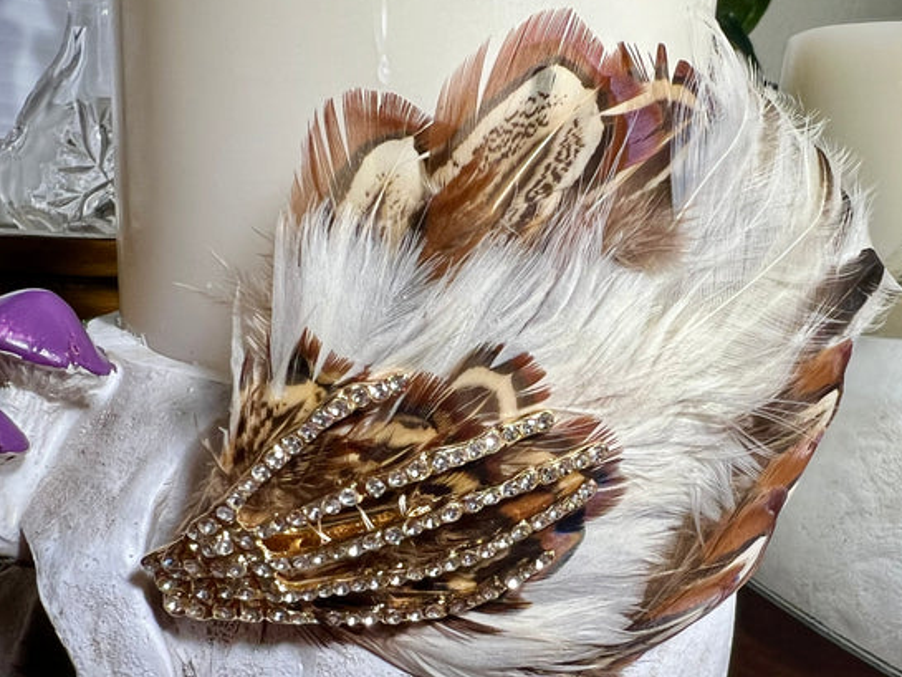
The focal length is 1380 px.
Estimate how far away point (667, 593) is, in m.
0.246
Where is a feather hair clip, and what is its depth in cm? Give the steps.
Position in the image: (530, 363)
Opposite edges: (252, 621), (788, 111)
Size in the image = sqrt((788 - 252)^2 + (621 - 111)^2) = 740 px
Physical size: about 12.6 cm
Distance = focal length * physical size / size in the image = 1380 * 12.6 / 740 = 23.5 cm
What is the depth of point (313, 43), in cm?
23.8
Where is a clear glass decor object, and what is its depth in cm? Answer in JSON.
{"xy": [68, 115], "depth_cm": 48.3}
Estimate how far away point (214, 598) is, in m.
0.237
